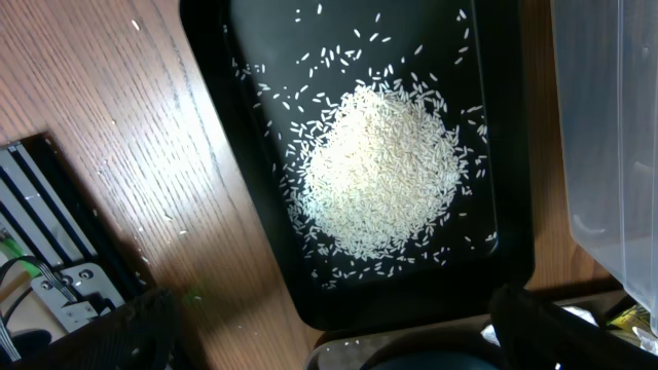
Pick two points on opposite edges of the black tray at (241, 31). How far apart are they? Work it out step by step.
Physical size: about 21.3 cm
Edges: (240, 166), (526, 150)
Size in pixels = sqrt((526 - 240)^2 + (166 - 150)^2) = 286 px
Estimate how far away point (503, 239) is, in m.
0.282
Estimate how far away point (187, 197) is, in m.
0.279
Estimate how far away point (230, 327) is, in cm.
33.8
